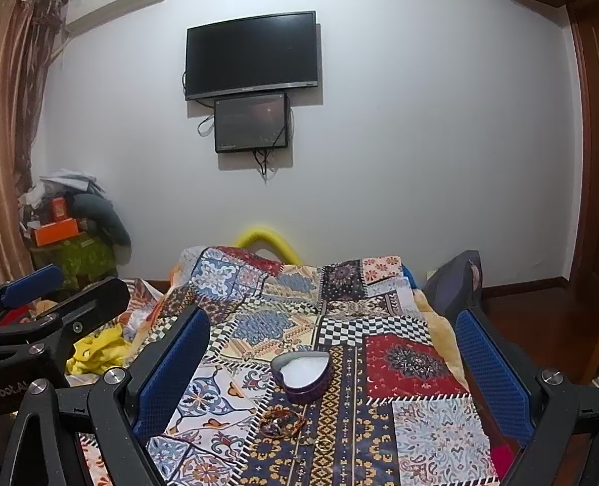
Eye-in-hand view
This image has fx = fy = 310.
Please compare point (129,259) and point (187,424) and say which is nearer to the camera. point (187,424)
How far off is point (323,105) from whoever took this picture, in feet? around 5.0 ft
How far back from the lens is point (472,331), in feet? around 0.3 ft
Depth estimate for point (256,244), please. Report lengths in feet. around 5.7 ft
